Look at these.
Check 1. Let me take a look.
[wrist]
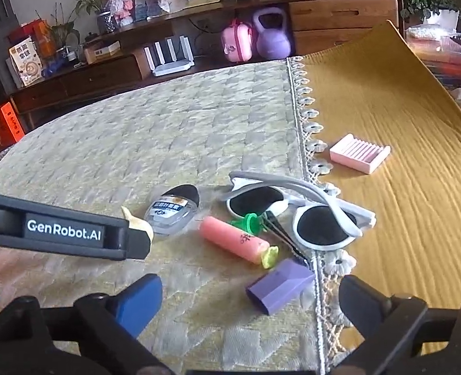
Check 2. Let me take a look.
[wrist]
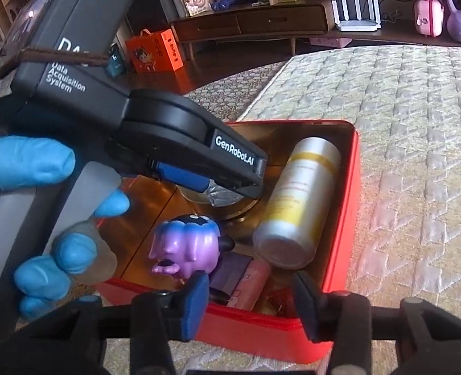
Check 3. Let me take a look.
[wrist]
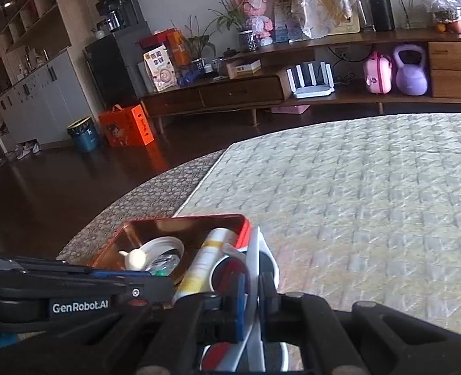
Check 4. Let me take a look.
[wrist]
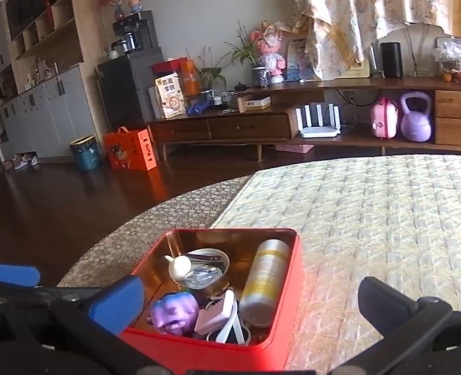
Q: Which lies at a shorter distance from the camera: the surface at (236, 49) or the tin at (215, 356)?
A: the tin at (215, 356)
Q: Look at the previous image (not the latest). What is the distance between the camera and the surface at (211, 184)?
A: 0.594 metres
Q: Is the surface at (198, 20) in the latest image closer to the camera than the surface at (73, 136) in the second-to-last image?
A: yes
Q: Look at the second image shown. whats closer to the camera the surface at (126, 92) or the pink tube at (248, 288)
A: the surface at (126, 92)
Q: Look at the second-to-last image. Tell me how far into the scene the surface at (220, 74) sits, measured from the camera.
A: 2.018 metres
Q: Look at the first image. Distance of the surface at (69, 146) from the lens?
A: 0.456 metres
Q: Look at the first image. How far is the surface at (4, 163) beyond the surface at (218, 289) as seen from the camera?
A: 0.283 metres
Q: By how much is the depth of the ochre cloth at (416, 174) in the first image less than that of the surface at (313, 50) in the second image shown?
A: 1.627 metres
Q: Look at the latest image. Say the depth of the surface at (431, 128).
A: 1.511 metres
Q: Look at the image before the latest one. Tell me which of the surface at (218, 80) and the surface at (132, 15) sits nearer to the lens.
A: the surface at (218, 80)
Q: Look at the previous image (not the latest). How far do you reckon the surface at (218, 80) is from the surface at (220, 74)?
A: 0.046 metres
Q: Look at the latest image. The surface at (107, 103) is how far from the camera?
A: 2.686 metres
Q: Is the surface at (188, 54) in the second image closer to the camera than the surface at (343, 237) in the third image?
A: no
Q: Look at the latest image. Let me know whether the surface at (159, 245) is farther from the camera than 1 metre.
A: no
